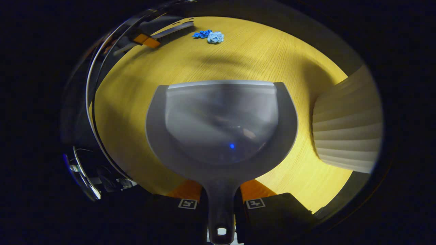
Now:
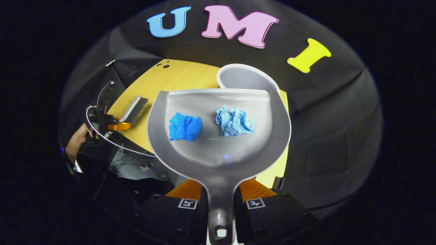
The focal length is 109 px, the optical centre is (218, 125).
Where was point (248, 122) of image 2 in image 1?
moved
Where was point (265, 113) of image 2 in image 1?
moved
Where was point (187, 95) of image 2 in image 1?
moved
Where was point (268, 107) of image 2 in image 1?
moved
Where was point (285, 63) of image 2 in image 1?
out of view
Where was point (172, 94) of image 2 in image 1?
moved
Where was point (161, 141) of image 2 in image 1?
moved
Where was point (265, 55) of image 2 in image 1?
out of view
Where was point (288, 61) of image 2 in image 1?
out of view
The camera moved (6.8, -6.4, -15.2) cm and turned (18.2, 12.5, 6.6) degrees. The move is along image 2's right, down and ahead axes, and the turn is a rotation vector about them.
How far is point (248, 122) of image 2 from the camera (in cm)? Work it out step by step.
In image 1: it moved, so can't triangulate
Depth by eye ≈ 16.0 cm
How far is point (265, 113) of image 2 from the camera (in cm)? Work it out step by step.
In image 1: it moved, so can't triangulate
Depth by eye ≈ 16.4 cm
